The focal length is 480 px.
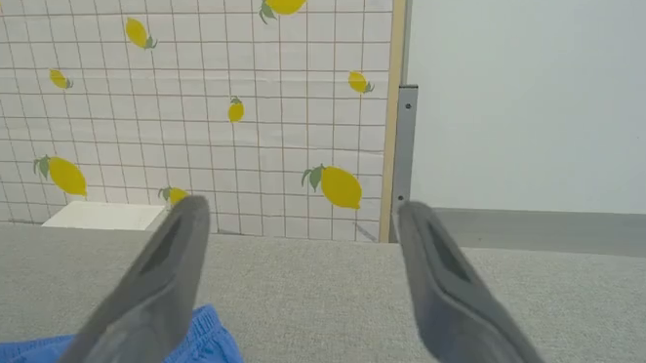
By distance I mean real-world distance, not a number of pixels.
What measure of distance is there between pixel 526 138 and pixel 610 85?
0.182 meters

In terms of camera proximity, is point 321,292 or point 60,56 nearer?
point 321,292

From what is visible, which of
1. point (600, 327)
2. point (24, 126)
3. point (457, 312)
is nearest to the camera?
point (457, 312)

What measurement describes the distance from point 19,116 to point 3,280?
28.34 inches

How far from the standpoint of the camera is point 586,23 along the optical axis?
37.07 inches

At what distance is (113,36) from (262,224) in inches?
18.58

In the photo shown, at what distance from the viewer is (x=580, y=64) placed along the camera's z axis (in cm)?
97.4

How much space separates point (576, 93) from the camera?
997 mm

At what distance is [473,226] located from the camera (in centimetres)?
113.8

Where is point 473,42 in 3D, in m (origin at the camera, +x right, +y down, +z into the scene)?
(0.297, -0.276, 0.970)

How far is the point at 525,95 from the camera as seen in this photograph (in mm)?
1005

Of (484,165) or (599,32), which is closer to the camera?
(599,32)

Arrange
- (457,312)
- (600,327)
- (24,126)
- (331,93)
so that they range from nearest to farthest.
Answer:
(457,312)
(600,327)
(331,93)
(24,126)

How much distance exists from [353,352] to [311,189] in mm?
656

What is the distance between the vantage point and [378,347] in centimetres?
32.3

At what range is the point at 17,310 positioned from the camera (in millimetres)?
343

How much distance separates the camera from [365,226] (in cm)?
98.2

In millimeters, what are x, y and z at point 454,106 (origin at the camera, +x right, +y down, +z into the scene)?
(272, -156, 1024)

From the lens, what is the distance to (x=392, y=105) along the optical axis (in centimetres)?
88.5

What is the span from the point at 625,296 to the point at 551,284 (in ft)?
0.170

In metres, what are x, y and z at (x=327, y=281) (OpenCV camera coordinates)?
(0.003, 0.081, 0.395)

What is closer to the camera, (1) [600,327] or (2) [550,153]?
(1) [600,327]

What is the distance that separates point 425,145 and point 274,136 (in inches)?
13.49
